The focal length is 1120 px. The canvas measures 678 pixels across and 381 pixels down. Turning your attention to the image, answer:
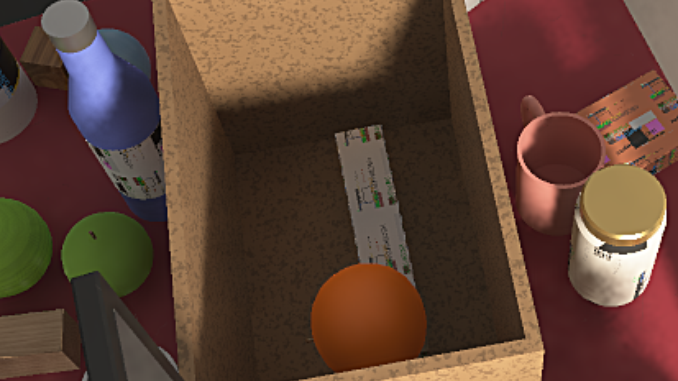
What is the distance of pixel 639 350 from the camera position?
826mm

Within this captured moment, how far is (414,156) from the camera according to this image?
3.038 ft

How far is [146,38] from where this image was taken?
1019mm

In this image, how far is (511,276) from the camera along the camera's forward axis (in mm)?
636

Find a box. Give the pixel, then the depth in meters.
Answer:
(644,125), 0.885 meters

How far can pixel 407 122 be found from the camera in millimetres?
936

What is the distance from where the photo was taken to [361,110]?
91.3 centimetres

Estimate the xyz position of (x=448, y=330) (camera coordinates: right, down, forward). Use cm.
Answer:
(8.4, 10.7, 85.0)

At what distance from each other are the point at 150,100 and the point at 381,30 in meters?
0.172

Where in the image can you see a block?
[13,345]

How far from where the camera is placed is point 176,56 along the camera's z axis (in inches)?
29.80

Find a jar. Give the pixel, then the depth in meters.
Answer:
(616, 234), 0.742 meters

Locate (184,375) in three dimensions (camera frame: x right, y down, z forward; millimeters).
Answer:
(-84, 102, 629)

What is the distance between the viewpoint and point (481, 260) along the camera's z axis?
34.10 inches
